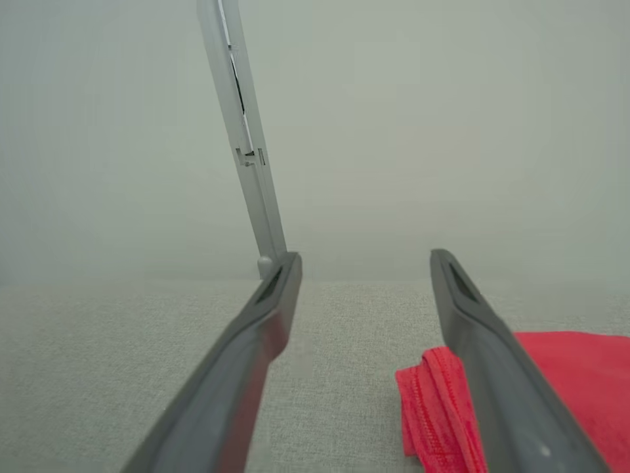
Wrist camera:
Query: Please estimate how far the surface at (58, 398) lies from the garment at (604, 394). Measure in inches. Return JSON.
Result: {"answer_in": 18.3}
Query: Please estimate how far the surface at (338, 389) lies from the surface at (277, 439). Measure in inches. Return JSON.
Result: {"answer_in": 2.5}
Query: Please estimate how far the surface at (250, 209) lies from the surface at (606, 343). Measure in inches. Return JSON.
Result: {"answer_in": 27.0}
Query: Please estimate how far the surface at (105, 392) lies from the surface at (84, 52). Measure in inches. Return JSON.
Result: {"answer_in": 27.6}
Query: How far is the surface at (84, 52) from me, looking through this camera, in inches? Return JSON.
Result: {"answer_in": 27.6}
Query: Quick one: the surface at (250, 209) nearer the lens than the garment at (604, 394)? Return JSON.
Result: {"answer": false}
